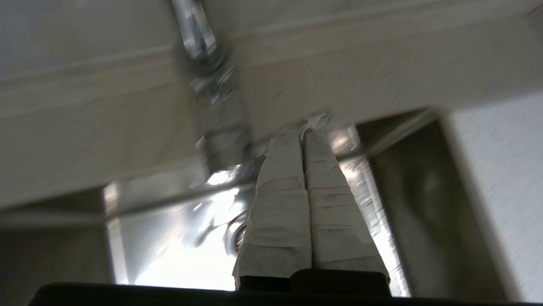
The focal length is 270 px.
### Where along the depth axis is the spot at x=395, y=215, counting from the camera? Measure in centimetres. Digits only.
48.7

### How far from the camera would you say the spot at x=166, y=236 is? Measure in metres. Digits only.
0.488

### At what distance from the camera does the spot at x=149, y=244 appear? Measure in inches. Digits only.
18.9

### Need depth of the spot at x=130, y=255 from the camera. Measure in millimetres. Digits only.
475

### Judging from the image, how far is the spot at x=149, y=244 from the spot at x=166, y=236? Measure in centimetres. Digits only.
3.0

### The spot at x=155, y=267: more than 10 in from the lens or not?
Yep

